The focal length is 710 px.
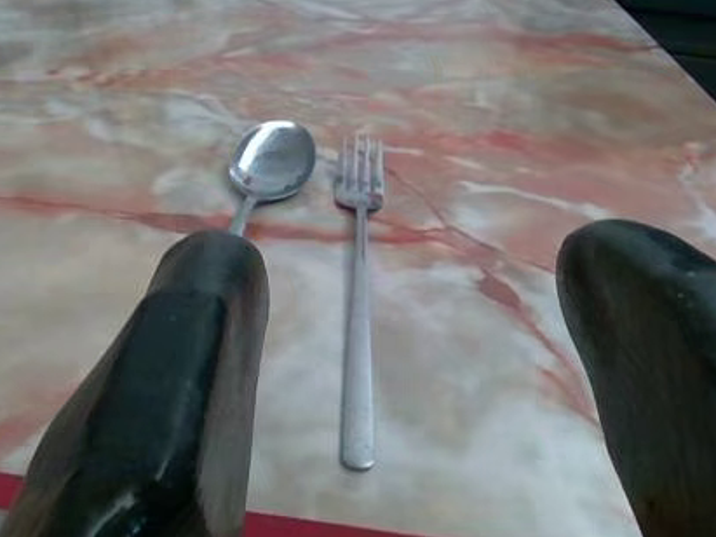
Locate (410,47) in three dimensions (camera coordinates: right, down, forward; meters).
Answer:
(0.042, -0.178, 0.567)

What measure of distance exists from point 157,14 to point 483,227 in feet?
1.231

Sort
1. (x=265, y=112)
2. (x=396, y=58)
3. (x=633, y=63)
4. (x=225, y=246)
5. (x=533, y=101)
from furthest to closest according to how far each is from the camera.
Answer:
(x=633, y=63)
(x=396, y=58)
(x=533, y=101)
(x=265, y=112)
(x=225, y=246)

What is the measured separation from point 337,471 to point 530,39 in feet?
1.701

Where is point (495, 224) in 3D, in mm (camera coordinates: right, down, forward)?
(67, -22, 346)

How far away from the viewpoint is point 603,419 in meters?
0.097

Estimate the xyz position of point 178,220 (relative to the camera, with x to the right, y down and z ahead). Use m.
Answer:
(-0.082, -0.022, 0.317)

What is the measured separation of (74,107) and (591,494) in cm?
34.6

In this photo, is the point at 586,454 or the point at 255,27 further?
the point at 255,27

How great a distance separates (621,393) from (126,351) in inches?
2.37

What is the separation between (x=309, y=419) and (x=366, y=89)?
11.88 inches

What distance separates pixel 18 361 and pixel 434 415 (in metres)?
0.144

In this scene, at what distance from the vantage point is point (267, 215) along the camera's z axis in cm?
32.9

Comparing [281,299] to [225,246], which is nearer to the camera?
[225,246]

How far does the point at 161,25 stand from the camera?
55.1 centimetres

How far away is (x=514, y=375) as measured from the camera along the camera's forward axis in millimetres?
260

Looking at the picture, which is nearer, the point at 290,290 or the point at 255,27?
the point at 290,290

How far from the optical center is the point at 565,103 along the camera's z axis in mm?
499

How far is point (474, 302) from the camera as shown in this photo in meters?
0.293

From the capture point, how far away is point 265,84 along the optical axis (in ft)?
1.532

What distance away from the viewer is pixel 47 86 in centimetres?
42.6

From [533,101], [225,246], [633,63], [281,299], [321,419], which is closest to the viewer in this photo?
[225,246]

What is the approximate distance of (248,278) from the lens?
0.089m
